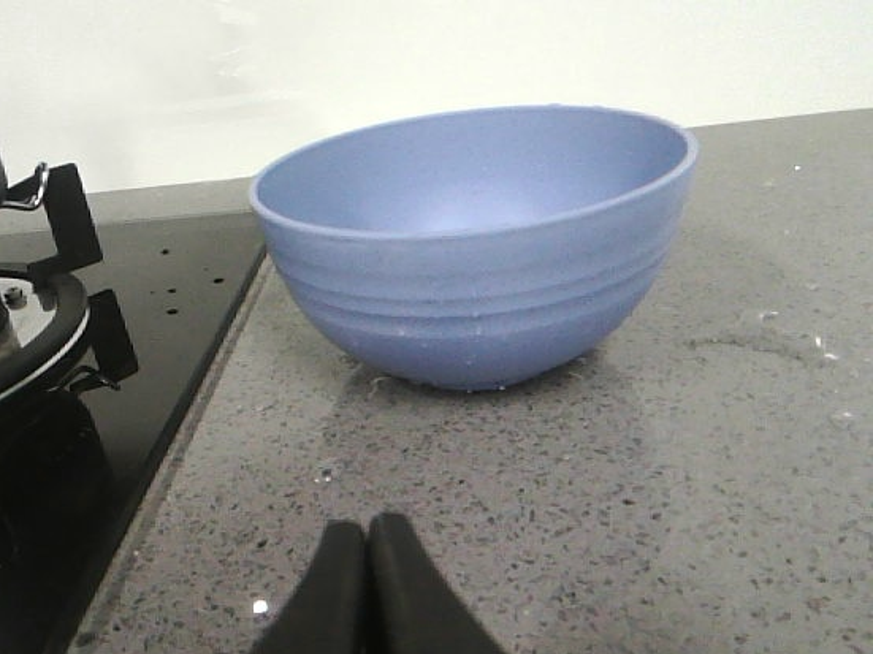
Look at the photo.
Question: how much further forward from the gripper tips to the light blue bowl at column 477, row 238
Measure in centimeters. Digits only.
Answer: 10.3

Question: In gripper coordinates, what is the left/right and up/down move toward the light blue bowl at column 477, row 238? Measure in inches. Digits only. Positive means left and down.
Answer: -1.1, -1.2

